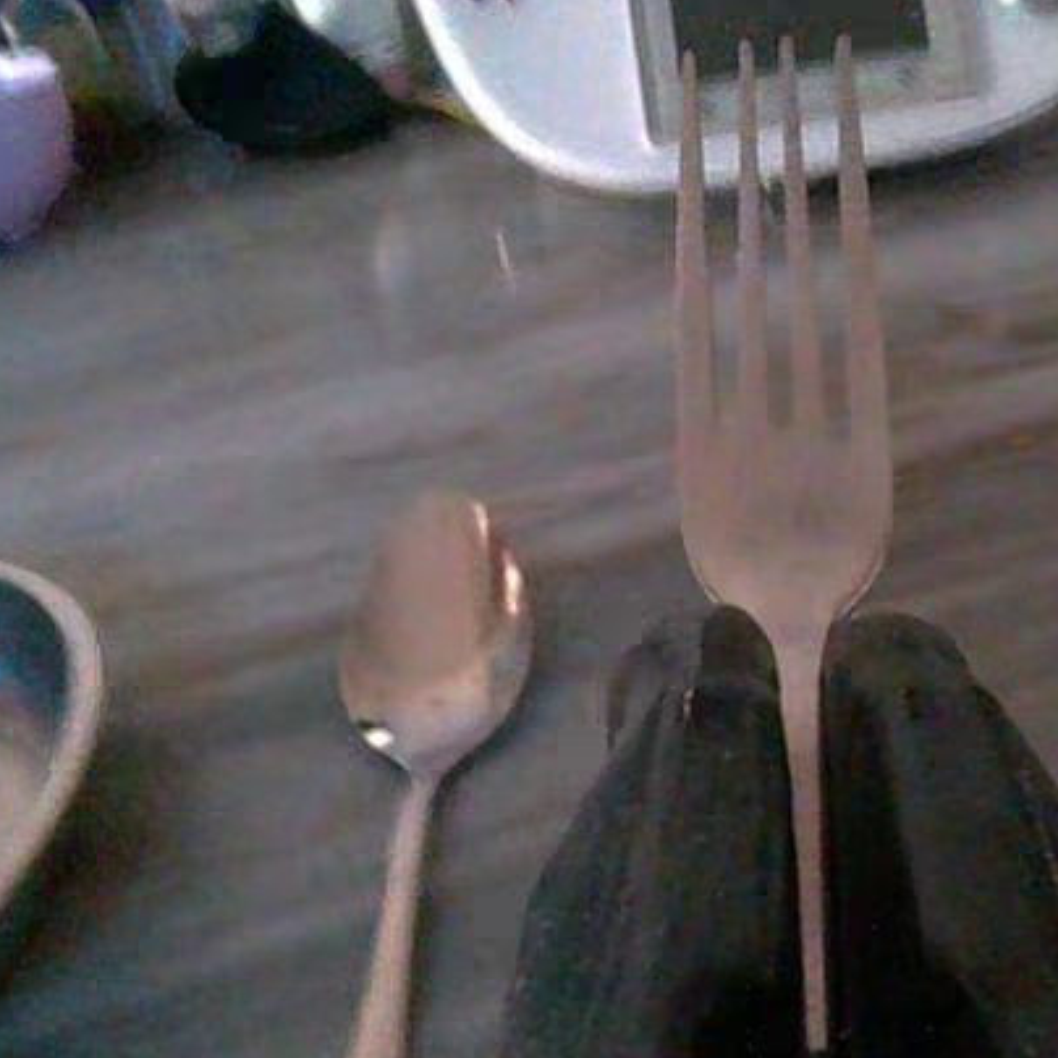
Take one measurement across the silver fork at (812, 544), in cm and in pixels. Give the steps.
True size ≈ 2.2 cm
Endpoints: (687, 544), (883, 544)
Apparent size = 883 - 687 = 196 px
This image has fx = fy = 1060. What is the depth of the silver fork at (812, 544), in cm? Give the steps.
Depth = focal length · true size / apparent size = 1060 · 2.2 / 196 = 11.9 cm
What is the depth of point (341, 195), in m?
0.506
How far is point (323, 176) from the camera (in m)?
0.533
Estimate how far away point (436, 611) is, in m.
0.232
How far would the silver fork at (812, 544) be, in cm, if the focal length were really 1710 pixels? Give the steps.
Depth = focal length · true size / apparent size = 1710 · 2.2 / 196 = 19.2 cm
